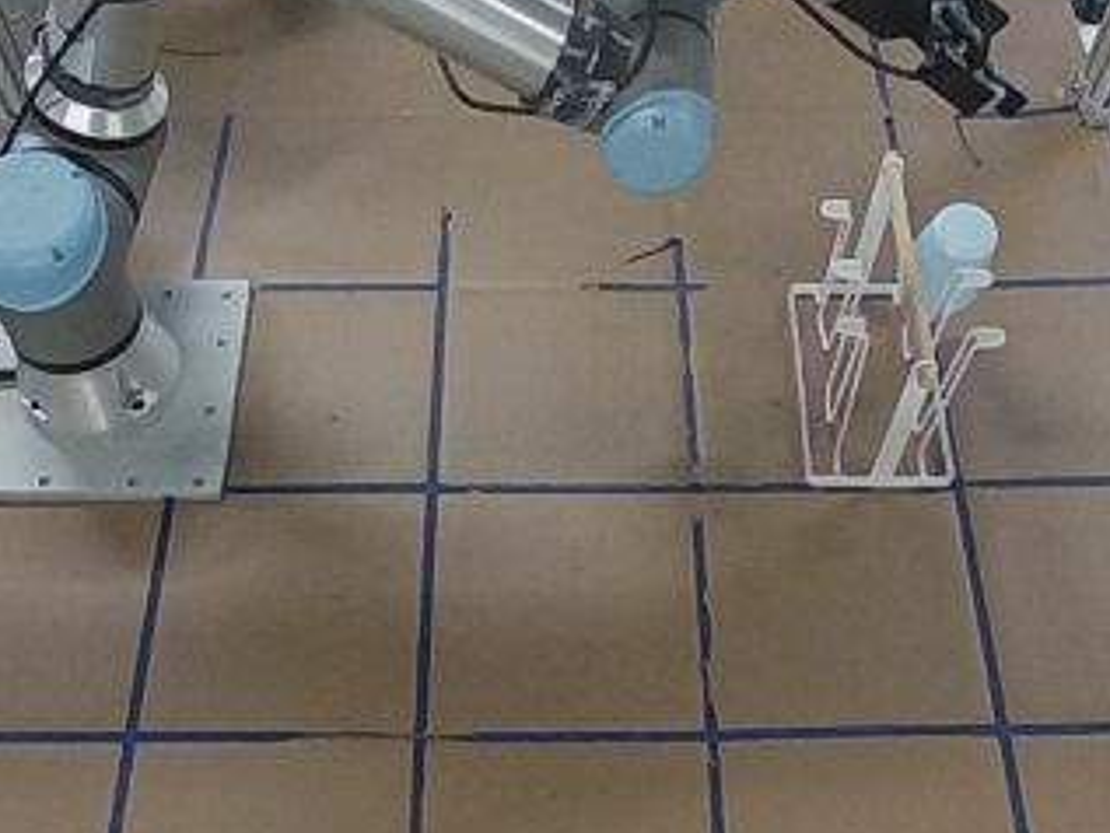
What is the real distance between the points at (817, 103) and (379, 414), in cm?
61.5
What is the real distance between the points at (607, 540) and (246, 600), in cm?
32.1
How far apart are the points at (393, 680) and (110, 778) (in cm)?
24.1
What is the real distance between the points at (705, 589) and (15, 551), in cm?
61.2
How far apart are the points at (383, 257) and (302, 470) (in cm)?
26.4
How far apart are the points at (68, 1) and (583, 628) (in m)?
0.636
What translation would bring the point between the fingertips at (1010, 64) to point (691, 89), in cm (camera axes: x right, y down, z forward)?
-26.6, 7.5, -15.6
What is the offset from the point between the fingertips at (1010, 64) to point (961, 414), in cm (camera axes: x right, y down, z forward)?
2.5, 25.3, 20.2
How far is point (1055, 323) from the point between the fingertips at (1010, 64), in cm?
32.5
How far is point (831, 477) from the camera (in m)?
1.181
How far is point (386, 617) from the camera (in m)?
1.116
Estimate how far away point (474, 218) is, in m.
1.341
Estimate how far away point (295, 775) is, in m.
1.048
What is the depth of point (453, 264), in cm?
131.2
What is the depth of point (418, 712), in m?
1.074
